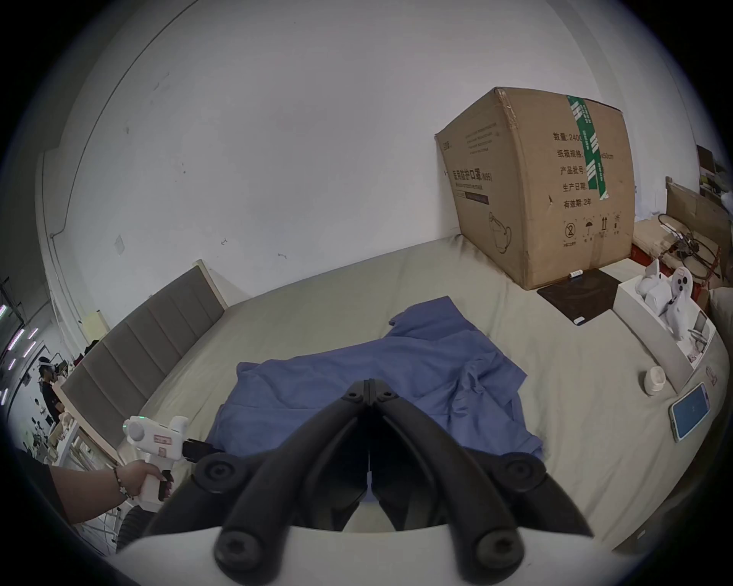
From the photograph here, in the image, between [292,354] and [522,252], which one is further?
[292,354]

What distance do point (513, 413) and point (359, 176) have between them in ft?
3.29

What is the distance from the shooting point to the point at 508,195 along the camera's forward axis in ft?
1.40

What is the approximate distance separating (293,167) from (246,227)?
1.370 feet

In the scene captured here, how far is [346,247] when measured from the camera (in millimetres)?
1068

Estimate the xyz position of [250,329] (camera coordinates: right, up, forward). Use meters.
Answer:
(-0.482, -0.152, 0.814)

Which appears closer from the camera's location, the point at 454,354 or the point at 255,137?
the point at 454,354

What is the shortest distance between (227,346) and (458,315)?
0.83 metres

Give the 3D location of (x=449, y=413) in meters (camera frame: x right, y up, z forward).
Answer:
(0.127, -0.184, 0.283)

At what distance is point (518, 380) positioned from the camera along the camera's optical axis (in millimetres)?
278

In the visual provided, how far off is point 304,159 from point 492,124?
0.81 m

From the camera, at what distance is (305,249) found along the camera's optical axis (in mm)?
1083

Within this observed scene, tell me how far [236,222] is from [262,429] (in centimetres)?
107.6

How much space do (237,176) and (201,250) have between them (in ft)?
1.80

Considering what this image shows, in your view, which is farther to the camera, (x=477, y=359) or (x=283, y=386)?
(x=283, y=386)

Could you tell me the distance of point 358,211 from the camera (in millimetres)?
981

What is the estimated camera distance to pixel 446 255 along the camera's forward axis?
2.632 feet

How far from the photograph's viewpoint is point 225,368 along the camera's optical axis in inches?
23.68

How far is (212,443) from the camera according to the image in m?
0.33

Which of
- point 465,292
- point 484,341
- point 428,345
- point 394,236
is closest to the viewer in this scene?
point 484,341

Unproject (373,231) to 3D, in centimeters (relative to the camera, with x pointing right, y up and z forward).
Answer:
(3.5, 30.0, 102.0)

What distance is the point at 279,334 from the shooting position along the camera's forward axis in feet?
2.26

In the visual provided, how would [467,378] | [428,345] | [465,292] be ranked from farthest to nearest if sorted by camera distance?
1. [465,292]
2. [428,345]
3. [467,378]
